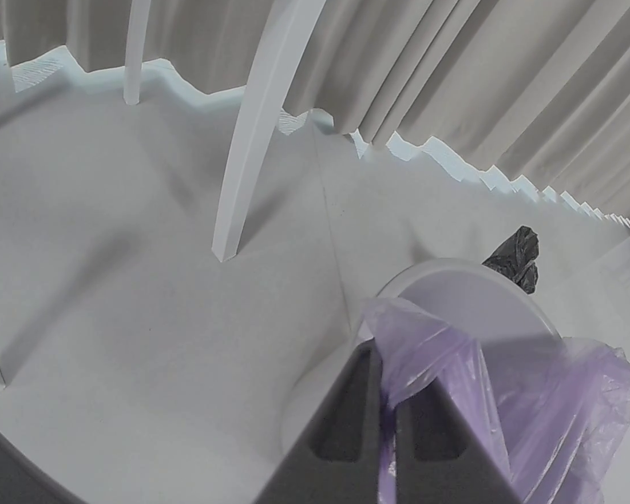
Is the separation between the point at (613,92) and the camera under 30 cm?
no
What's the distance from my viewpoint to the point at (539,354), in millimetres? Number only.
202
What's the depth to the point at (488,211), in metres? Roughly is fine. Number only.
0.76
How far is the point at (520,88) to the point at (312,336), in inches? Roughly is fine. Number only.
31
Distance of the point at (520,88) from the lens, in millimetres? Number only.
590
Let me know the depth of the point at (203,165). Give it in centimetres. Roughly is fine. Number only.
50
